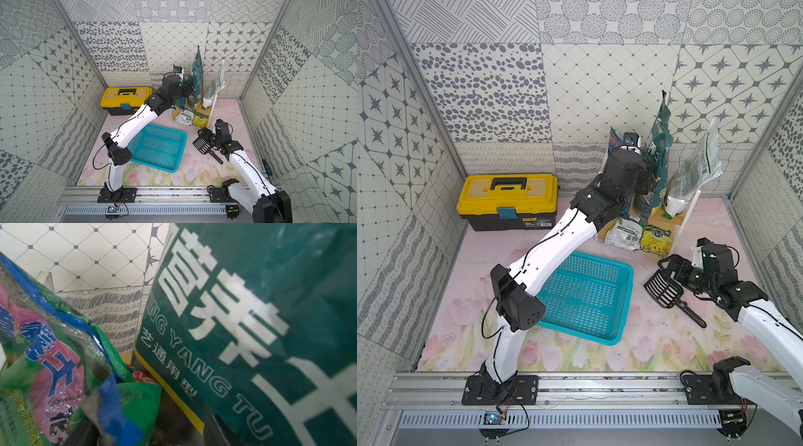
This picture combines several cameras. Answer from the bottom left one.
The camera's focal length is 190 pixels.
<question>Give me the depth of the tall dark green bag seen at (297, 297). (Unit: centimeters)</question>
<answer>6.9 cm</answer>
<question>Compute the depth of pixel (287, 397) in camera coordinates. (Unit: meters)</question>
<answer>0.079 m</answer>
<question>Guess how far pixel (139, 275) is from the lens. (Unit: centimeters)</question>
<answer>40.6 cm</answer>
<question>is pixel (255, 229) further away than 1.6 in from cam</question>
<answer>yes</answer>
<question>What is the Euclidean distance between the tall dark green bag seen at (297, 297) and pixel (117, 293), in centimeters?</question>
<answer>38.7 cm</answer>
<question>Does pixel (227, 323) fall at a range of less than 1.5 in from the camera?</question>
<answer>no</answer>
